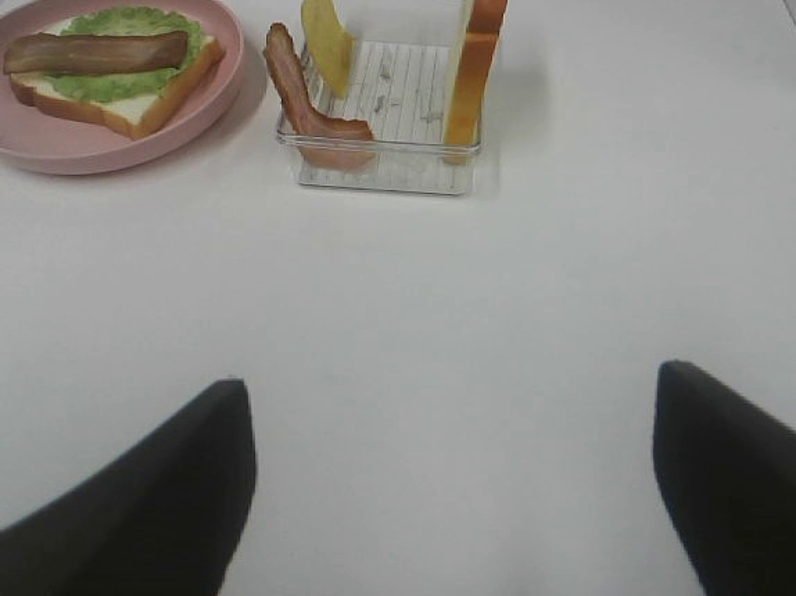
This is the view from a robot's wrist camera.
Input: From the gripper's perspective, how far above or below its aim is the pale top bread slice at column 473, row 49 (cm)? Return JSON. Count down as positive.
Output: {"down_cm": -3}
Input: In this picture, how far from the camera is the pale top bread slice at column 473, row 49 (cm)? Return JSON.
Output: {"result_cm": 42}
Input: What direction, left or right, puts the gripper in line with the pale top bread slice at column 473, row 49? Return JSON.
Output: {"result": "right"}
